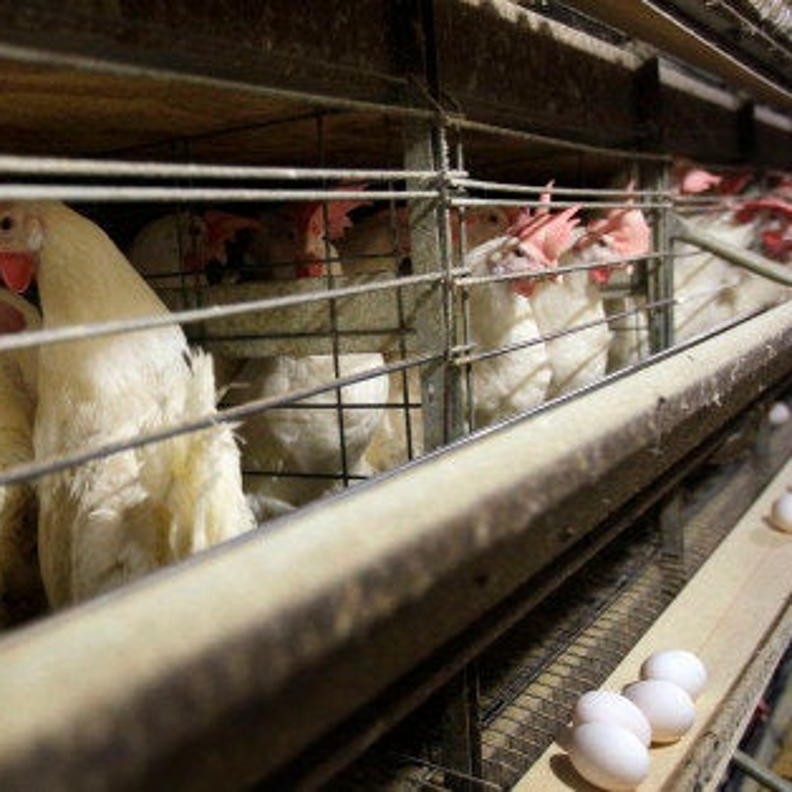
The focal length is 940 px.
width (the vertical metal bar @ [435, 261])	45 mm
